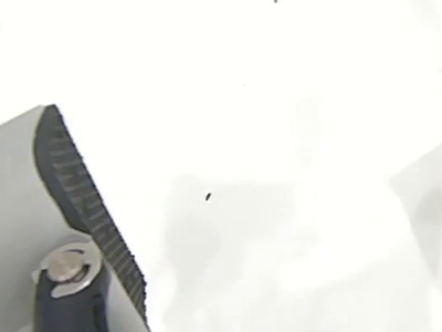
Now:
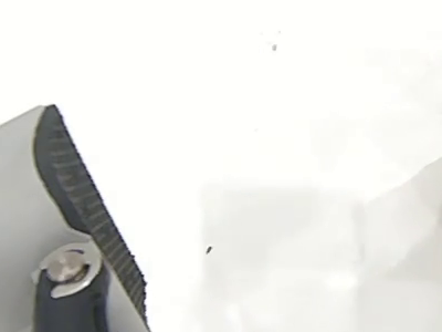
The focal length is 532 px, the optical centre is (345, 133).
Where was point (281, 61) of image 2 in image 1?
[285, 14]
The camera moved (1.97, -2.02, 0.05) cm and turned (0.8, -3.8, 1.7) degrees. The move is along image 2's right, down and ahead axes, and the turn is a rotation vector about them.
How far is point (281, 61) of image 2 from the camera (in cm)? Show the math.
Match in image 1: (285, 14)
Lens distortion: small
With the camera's turn undone = (285, 14) rotated by (-0.8, 3.8, -1.7) degrees = (317, 24)
Parallax in y = 24 - 61 = -37 px
Pixels from centre = 24 - 133 = -109 px
Depth = (focal length * move down - pixels from centre * move ahead) / parallax = (532 * (-2.02) - (-109) * 0.05) / (-37) = (-1074.64 - (-5.45)) / (-37) = -1069.19 / (-37) = 28.9 cm
